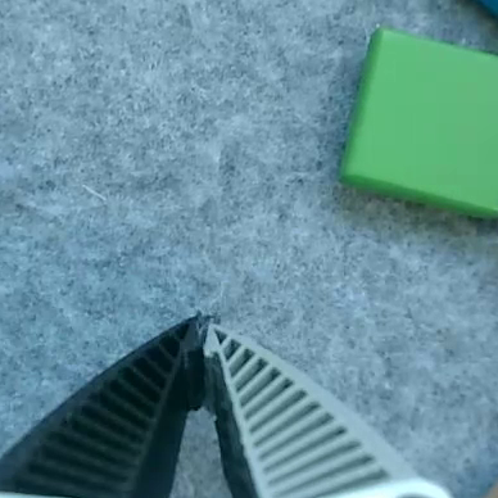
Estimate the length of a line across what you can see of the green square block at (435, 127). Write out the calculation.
True size: about 3.4 cm
Opposite edges: (418, 200), (454, 47)
Size in the image = sqrt((454 - 418)^2 + (200 - 47)^2) = 157 px
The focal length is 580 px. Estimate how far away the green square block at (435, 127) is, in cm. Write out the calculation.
Distance from the camera = focal length * true size / size in the image = 580 * 3.4 / 157 = 12.6 cm
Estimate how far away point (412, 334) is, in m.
0.131
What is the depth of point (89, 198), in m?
0.135
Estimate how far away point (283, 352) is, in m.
0.131
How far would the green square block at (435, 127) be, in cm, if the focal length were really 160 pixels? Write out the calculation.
Distance from the camera = focal length * true size / size in the image = 160 * 3.4 / 157 = 3.5 cm
